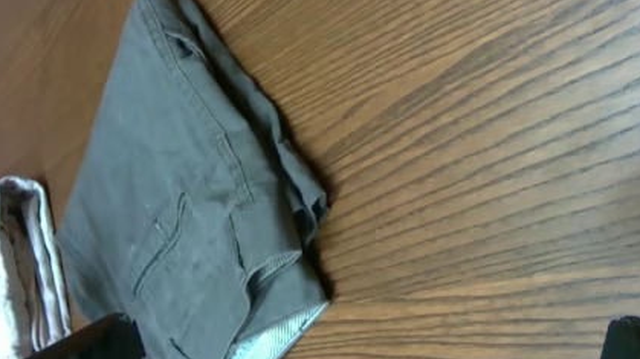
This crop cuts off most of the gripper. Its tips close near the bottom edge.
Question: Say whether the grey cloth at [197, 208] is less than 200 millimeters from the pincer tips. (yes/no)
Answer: No

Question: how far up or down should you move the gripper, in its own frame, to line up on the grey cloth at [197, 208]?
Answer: 119 millimeters down

